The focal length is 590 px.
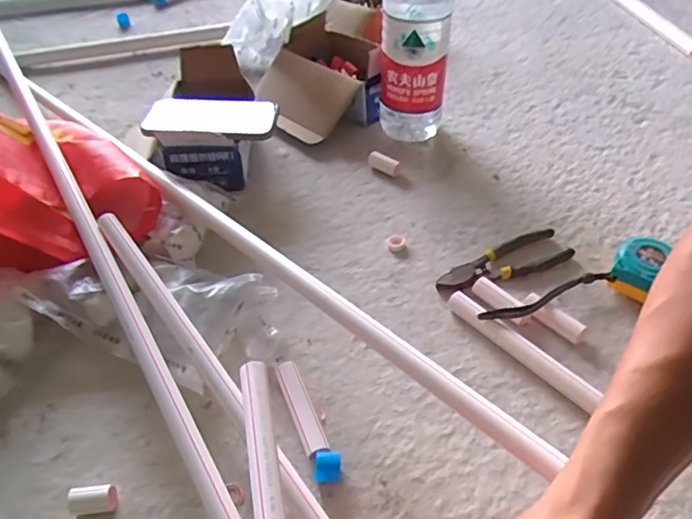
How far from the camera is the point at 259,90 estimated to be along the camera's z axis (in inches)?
34.60

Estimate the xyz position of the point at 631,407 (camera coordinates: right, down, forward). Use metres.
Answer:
(0.152, 0.079, 0.312)

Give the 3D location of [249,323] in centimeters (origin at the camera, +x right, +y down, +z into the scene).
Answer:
(-9.6, 6.3, 58.4)

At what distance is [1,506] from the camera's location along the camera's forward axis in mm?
473

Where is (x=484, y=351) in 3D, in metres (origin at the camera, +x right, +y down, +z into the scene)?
(0.134, 0.089, 0.566)

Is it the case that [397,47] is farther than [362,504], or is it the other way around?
[397,47]

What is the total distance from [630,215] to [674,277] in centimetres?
40.2

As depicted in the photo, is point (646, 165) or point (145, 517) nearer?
point (145, 517)

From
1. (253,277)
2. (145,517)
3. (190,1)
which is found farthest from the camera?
(190,1)

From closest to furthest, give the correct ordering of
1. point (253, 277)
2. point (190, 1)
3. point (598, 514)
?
point (598, 514) → point (253, 277) → point (190, 1)

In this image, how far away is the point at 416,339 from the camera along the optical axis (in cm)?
57.8

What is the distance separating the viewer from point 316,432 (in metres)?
0.51

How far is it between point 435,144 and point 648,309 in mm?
530

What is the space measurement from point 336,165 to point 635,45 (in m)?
0.63

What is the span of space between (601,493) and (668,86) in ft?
2.73

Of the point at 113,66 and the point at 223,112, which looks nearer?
the point at 223,112

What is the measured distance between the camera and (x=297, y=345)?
580 mm

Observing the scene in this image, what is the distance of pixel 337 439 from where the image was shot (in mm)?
505

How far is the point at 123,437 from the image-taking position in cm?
51.5

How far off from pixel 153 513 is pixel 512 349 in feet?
1.13

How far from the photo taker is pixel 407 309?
61.1 centimetres

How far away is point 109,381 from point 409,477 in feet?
0.96

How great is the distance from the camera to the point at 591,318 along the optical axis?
59.1 centimetres
